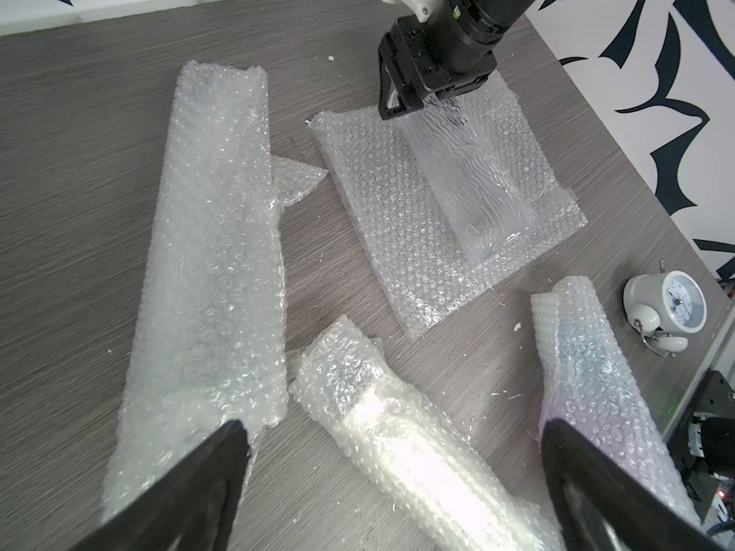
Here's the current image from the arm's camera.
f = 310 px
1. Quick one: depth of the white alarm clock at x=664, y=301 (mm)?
377 millimetres
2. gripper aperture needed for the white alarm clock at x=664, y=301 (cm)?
10.3 centimetres
